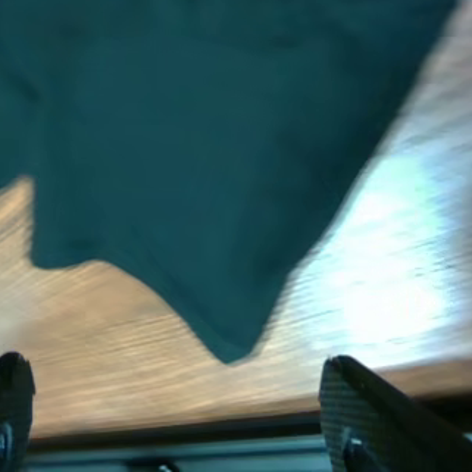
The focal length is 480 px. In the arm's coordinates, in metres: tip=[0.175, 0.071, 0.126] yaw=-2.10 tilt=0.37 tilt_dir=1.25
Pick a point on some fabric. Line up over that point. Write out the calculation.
Fabric: pixel (177, 75)
Where the gripper would land: (286, 146)
Error right in the image: about -0.050 m
Error up in the image: about 0.026 m
Image right, in the arm's axes = (cos(yaw), sin(yaw)) = (cos(-2.10), sin(-2.10)) = (-0.505, -0.863)
Image up, in the arm's axes = (-sin(yaw), cos(yaw)) = (0.863, -0.505)
Move = error right * image right + error up * image up = -0.050 * (-0.505, -0.863) + 0.026 * (0.863, -0.505) = (0.048, 0.030) m
New position = tip + move = (0.175, 0.071) + (0.048, 0.030) = (0.223, 0.101) m
Length of the move = sqrt(0.048^2 + 0.030^2) = 0.057 m
Lined up to begin with (within 0.02 m)? 0.057 >= 0.02, so no
